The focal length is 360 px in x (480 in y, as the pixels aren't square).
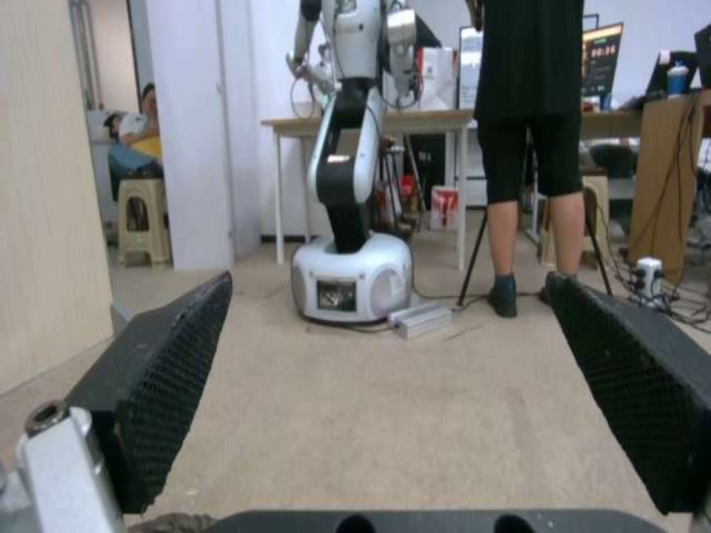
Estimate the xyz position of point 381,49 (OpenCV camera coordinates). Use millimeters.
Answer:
(101, -695, 1539)

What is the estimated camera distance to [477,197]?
331.1 centimetres

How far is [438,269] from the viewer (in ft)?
6.614

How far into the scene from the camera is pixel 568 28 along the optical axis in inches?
48.82

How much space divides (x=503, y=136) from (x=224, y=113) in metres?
1.467

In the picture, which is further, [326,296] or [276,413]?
[326,296]

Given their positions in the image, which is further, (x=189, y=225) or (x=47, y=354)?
(x=189, y=225)

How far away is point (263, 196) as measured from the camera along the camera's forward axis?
8.295 feet

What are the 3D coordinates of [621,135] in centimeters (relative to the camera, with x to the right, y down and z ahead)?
(157.6, -59.3, 214.9)

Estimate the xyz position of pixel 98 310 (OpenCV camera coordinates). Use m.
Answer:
(-0.921, 0.116, 1.276)

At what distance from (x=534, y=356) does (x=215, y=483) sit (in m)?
0.956

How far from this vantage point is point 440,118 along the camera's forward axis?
1.841 meters

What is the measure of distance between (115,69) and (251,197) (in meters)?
2.531

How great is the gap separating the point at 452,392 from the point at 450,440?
0.179 metres

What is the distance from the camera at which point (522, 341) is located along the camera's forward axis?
1.243 meters

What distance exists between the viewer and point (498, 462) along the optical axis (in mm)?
773

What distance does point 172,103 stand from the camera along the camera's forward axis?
76.45 inches

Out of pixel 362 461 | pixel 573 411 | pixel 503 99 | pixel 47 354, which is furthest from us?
pixel 503 99

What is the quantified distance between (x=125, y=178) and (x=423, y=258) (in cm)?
183.1

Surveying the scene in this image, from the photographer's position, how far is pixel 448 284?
1.789m

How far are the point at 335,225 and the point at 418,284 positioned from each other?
548 mm

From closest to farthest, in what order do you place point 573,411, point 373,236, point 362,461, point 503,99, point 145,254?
point 362,461 < point 573,411 < point 503,99 < point 373,236 < point 145,254

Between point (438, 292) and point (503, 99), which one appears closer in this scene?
point (503, 99)
